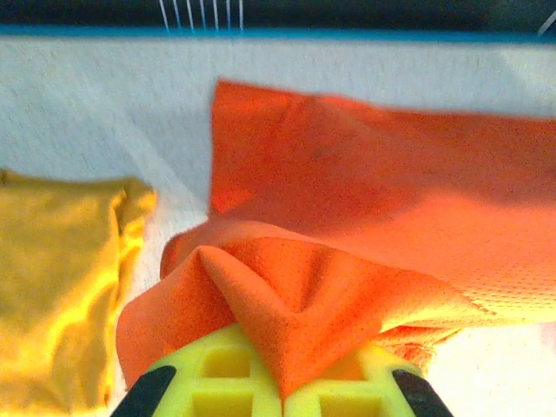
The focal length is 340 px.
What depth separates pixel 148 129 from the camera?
0.420 metres

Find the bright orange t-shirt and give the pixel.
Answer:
(373,218)

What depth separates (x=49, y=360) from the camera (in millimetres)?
297

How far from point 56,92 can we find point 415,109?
1.565 ft

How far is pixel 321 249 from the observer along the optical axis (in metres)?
0.091

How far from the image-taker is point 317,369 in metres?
0.064

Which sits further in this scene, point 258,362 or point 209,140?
point 209,140

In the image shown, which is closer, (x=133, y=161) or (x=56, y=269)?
(x=56, y=269)

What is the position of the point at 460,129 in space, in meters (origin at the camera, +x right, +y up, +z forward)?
(0.248, 0.108, 0.457)

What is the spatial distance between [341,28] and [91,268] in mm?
482

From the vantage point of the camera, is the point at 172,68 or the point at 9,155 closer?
the point at 9,155

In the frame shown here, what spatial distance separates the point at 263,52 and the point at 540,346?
0.495 metres

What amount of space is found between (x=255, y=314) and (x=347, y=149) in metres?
0.348

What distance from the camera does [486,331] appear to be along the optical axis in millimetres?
357

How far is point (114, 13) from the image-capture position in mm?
472

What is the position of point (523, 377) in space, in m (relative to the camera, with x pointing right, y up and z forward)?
(0.251, -0.173, 0.343)

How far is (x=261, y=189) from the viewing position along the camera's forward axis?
0.396m

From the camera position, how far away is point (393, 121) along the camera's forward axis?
0.451 meters

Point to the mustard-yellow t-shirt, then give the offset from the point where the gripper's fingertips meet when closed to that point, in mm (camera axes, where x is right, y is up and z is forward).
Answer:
(52, 278), offset (-213, -32, 222)
